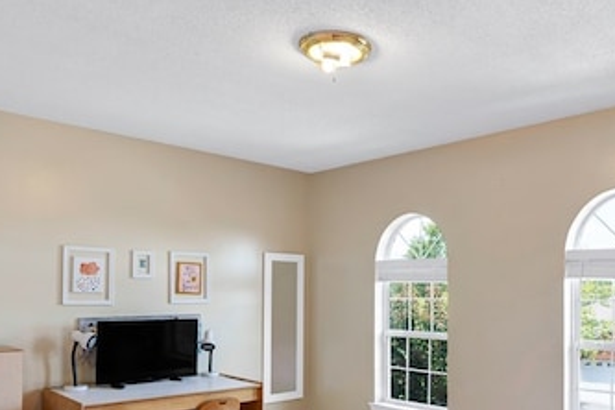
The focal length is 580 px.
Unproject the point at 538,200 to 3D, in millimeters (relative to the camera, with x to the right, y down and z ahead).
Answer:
(1725, -43, 4120)

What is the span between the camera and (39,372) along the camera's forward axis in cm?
465

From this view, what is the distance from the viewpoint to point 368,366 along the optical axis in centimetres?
539

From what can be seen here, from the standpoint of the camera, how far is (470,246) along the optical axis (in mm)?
4580

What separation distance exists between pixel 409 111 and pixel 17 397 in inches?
130

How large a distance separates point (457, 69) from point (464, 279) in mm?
1927

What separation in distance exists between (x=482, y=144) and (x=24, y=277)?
142 inches

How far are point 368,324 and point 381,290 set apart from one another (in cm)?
34

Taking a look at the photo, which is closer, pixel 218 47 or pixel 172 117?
pixel 218 47

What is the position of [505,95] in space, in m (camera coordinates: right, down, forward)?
(1.28, -0.71, 3.66)

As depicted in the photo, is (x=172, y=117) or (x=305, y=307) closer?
(x=172, y=117)

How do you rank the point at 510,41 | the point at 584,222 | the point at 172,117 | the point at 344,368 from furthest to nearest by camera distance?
1. the point at 344,368
2. the point at 172,117
3. the point at 584,222
4. the point at 510,41

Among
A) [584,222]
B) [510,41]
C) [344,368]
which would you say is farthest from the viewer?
[344,368]

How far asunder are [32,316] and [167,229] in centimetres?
123

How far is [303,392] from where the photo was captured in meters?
6.00

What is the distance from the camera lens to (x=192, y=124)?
4.78 meters

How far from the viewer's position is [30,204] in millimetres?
4765

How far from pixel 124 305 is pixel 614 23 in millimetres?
4177

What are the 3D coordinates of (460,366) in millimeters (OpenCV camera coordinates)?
(1261, 1331, 4520)

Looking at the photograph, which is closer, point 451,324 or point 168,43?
point 168,43

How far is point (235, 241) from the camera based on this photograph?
18.8 feet

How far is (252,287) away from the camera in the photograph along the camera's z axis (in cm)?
577

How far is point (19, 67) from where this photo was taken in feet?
12.4
